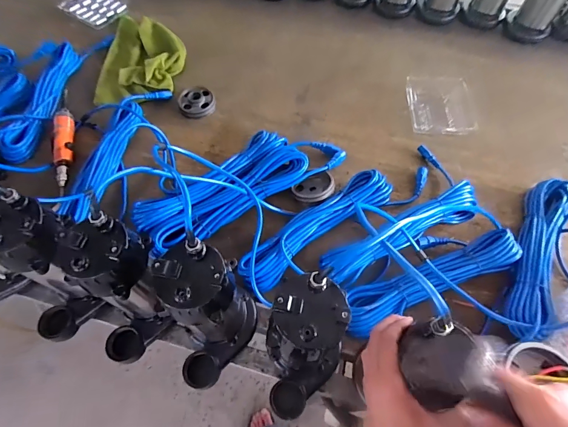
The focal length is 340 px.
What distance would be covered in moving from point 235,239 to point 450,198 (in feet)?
1.454

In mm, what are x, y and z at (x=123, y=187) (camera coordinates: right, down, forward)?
(-352, -58, 751)

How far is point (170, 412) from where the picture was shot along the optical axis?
1270mm

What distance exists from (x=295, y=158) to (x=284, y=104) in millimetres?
244

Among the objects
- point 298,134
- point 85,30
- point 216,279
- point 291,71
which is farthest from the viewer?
point 85,30

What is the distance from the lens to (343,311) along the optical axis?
378 millimetres

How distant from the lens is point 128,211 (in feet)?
2.332

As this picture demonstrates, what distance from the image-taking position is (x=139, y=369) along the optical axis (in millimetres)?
1308

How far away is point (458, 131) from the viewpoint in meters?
0.810

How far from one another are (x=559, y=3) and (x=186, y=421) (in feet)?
5.636

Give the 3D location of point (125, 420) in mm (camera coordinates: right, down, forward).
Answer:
(-583, 759, 1260)

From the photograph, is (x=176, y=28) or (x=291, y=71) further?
(x=176, y=28)

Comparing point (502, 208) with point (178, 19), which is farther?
point (178, 19)

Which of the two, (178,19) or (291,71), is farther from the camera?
(178,19)

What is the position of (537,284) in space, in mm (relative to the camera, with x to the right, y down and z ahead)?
(433, 121, 587)

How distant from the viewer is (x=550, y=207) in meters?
0.683

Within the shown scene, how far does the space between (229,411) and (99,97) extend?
113.3cm

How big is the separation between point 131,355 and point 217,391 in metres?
0.846

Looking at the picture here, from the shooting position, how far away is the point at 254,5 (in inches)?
45.64

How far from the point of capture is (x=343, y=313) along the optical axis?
1.230 ft

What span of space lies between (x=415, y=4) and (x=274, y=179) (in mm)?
791

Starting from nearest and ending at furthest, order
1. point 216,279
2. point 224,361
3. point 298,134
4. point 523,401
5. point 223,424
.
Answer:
1. point 523,401
2. point 216,279
3. point 224,361
4. point 298,134
5. point 223,424

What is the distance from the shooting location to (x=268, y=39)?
1018mm
